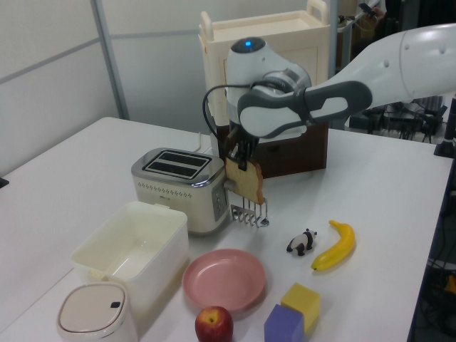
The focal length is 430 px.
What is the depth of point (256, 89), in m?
0.820
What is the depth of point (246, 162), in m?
1.101
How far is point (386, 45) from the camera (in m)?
0.688
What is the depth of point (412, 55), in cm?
65.5
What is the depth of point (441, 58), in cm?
63.1
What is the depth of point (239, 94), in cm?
91.2
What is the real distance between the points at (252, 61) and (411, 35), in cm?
29.6
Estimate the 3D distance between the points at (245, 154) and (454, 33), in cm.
55.1
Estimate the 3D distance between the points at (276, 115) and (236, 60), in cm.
15.4
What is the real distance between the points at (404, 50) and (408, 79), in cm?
4.4
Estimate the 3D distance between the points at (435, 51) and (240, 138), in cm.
47.6
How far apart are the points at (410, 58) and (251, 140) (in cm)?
47.3
